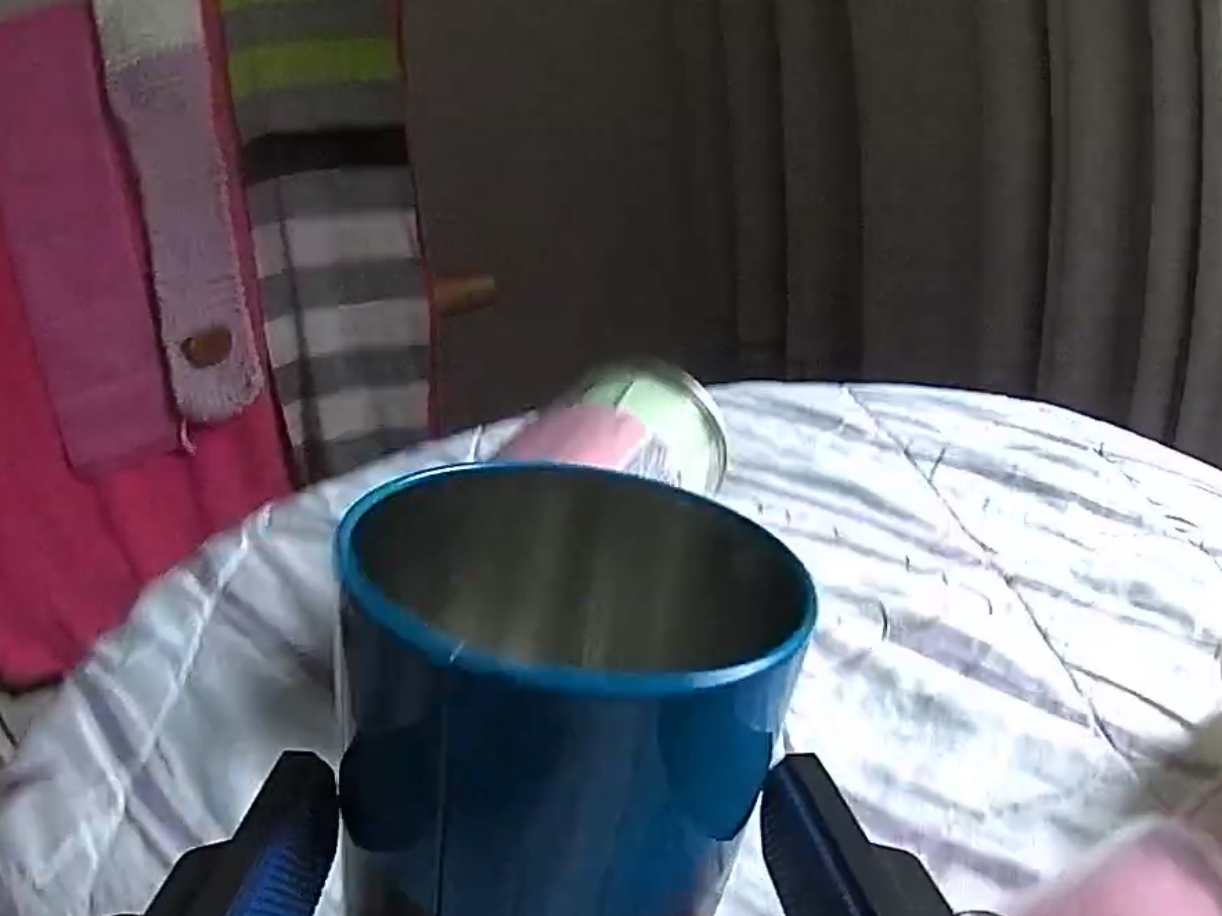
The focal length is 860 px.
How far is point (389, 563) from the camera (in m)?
0.125
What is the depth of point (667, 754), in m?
0.091
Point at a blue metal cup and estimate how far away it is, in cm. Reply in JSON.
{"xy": [562, 785], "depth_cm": 9.1}
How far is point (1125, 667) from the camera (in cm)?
22.2
